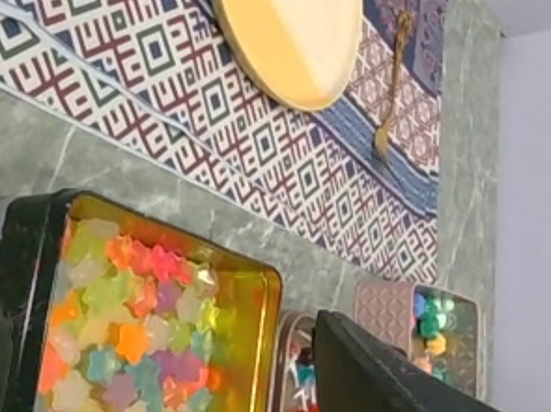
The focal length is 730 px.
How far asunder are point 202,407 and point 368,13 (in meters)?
0.400

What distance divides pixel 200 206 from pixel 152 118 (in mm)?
67

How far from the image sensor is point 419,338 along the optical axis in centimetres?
73.3

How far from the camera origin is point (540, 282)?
0.980 metres

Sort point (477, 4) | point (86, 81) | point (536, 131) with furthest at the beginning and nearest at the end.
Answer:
point (536, 131), point (477, 4), point (86, 81)

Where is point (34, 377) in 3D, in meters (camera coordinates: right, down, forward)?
(-0.094, 0.067, 0.275)

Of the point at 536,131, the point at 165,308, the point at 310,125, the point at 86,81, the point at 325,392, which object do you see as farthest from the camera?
the point at 536,131

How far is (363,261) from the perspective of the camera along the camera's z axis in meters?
0.636

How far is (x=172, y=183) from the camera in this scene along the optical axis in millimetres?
431

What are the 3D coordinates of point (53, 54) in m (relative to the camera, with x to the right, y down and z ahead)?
(-0.110, -0.075, 0.356)

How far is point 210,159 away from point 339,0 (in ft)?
0.704

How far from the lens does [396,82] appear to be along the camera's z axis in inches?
28.14

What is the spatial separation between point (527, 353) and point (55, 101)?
788 mm

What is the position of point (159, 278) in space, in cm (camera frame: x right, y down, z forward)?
(-6.4, 4.0, 39.9)

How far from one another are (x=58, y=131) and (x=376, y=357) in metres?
0.279

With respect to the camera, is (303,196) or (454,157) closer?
(303,196)

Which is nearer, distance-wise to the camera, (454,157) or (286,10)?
(286,10)

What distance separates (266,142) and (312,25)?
4.31 inches

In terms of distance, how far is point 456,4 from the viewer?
0.879 meters

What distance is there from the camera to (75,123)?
14.49 inches

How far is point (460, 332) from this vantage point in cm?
74.4

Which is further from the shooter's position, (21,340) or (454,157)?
(454,157)

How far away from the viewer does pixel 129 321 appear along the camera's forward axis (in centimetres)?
37.8
